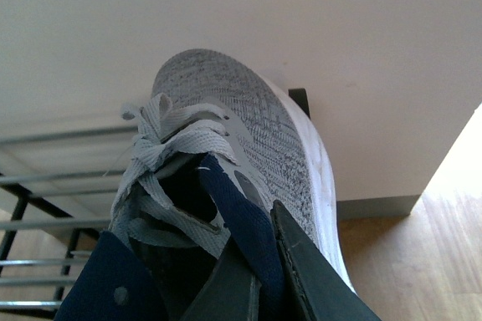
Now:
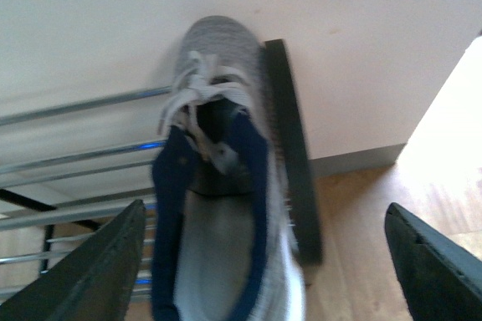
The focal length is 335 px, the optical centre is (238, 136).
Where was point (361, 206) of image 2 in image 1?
[372, 253]
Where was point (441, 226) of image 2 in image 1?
[454, 284]
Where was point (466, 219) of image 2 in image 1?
[480, 279]
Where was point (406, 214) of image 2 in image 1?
on the gripper
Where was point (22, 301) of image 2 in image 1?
on the gripper
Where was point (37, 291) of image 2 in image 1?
on the gripper
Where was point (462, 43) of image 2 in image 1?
[471, 105]
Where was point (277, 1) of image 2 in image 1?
[304, 56]
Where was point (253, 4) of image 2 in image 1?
[283, 57]
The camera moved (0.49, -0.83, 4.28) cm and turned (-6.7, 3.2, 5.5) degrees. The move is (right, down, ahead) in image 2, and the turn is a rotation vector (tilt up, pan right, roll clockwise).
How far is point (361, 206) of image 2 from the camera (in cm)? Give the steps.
Same point in image 1: (372, 253)
Lens distortion: small
With the camera's turn undone = (372, 253) rotated by (6.7, -3.2, -5.5) degrees = (355, 197)
Parallax in y = 197 - 206 = -9 px, too small to triangulate
Depth by eye: about 72.5 cm
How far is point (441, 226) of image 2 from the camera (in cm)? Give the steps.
Same point in image 1: (454, 284)
Lens distortion: small
With the camera's turn undone = (454, 284) rotated by (6.7, -3.2, -5.5) degrees = (431, 217)
Parallax in x = 431 - 441 = -10 px
Pixels from centre = 431 - 238 = 193 px
Depth = (focal length * move right - pixels from centre * move ahead) / parallax = (335 * 0.49 - 193 * 4.28) / (-10) = (164.15 - 826.04) / (-10) = -661.89 / (-10) = 66.2 cm
